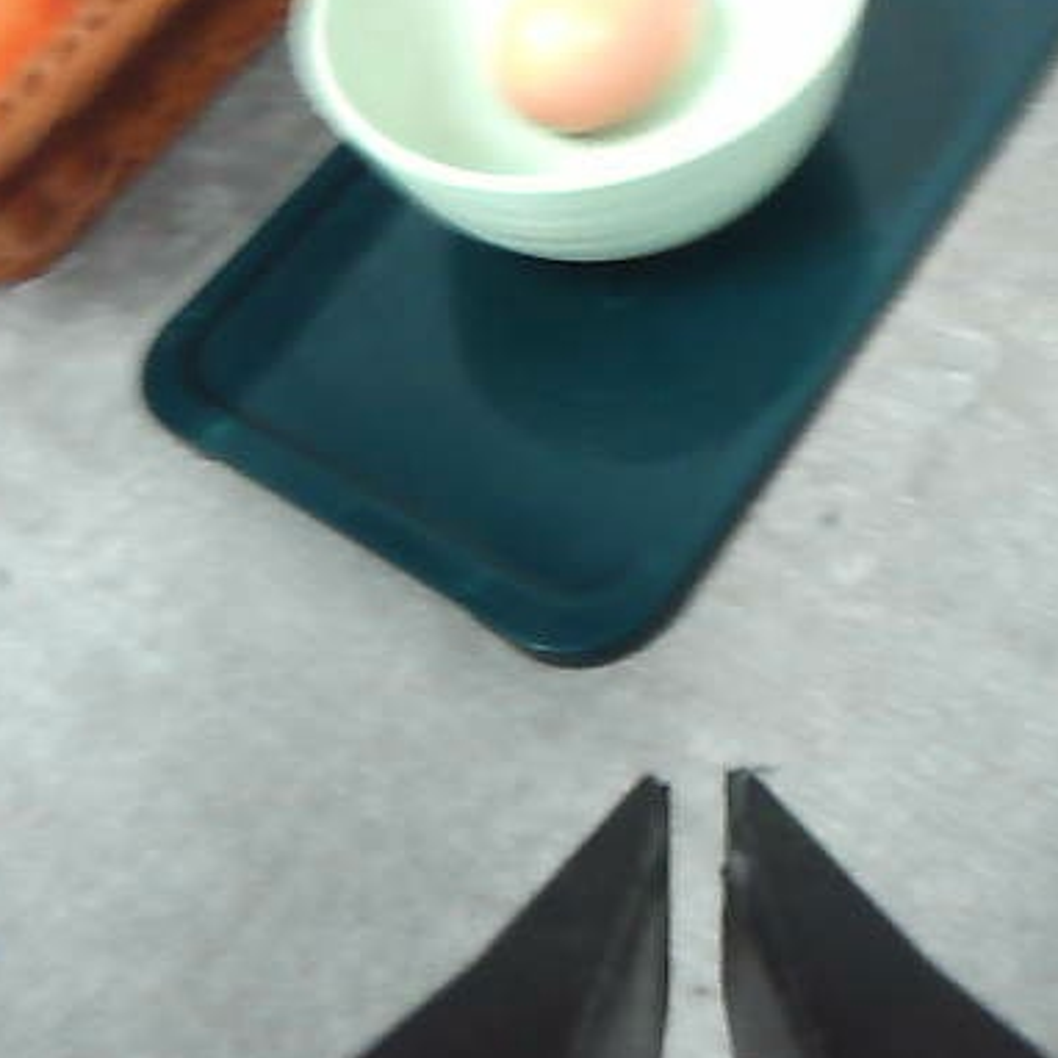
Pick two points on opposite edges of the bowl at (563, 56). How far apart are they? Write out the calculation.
Real span: about 12.7 cm
Edge pixels: (294, 56), (851, 56)
Span in the image = 851 - 294 = 557 px
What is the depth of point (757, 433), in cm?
29.5
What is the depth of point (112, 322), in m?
0.35
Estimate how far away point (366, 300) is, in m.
0.33
